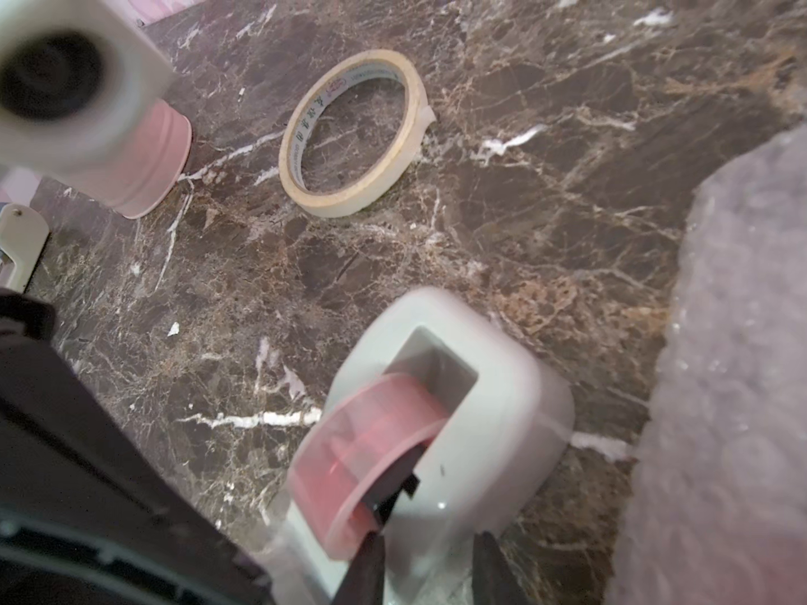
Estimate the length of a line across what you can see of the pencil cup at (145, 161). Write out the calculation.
Real size ≈ 8.5 cm
Edges: (93, 198), (191, 130)
Apparent size = √((191 − 93)² + (198 − 130)²) = 119 px
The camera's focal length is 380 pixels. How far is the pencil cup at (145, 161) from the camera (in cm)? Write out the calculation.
Distance from the camera = focal length × real size ÷ apparent size = 380 × 8.5 ÷ 119 = 27.1 cm
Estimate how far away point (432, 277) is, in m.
0.164
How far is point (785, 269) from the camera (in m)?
0.092
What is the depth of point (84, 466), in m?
0.074
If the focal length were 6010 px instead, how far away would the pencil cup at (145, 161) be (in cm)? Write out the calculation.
Distance from the camera = focal length × real size ÷ apparent size = 6010 × 8.5 ÷ 119 = 429.3 cm
